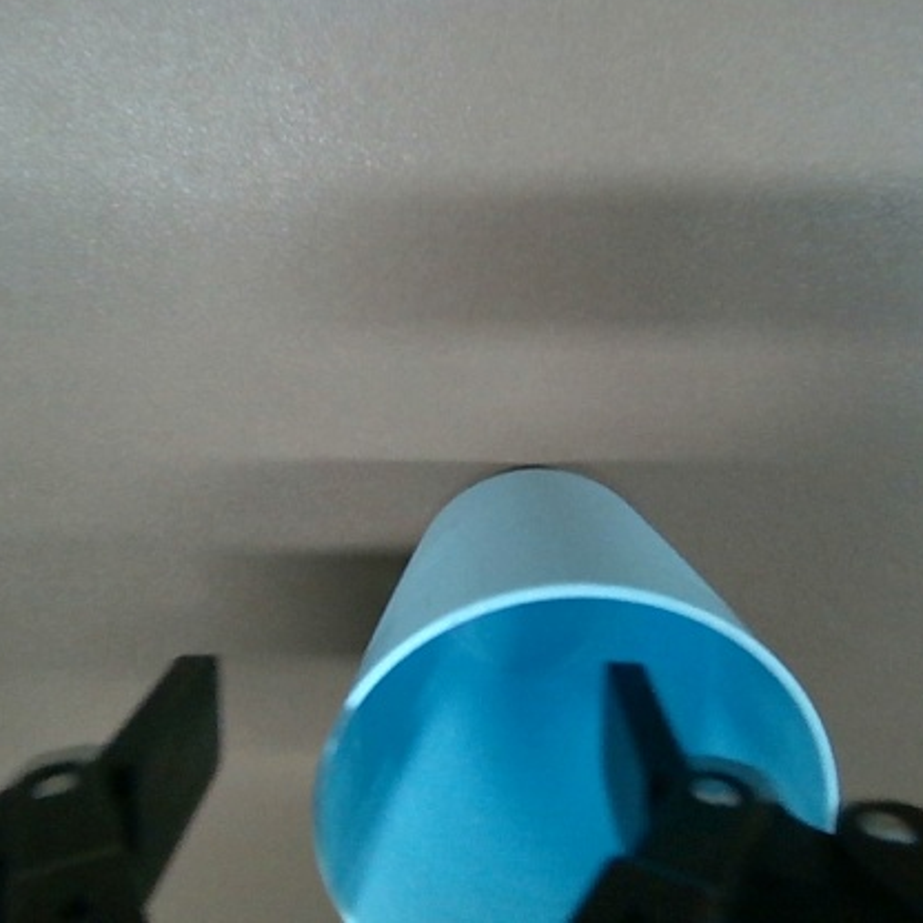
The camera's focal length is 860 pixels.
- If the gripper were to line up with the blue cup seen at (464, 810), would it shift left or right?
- It's right for the blue cup seen at (464, 810).
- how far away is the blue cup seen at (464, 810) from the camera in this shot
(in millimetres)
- The depth is 170 millimetres.
